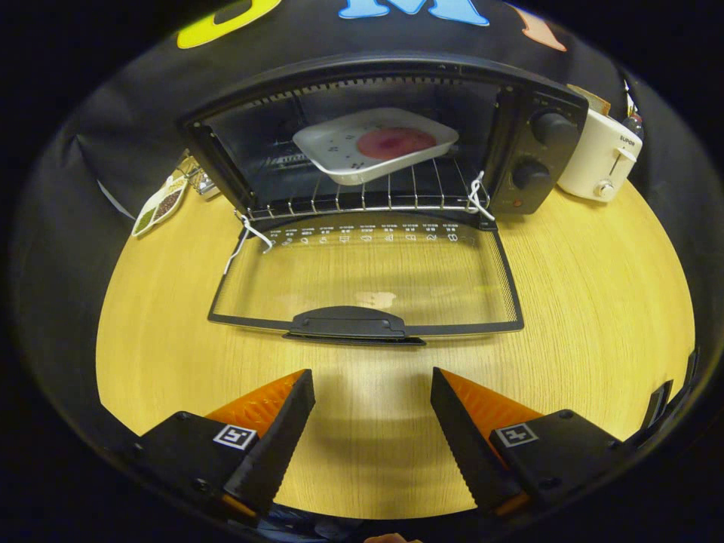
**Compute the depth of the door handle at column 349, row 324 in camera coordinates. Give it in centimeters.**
Approximately 16.1 cm.

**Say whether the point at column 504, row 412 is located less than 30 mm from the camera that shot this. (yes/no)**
no

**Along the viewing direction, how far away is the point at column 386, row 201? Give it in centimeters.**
The camera is 20.9 cm from the point at column 386, row 201.

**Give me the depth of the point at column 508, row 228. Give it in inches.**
Approximately 8.8 in.

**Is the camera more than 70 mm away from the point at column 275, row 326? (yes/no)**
yes

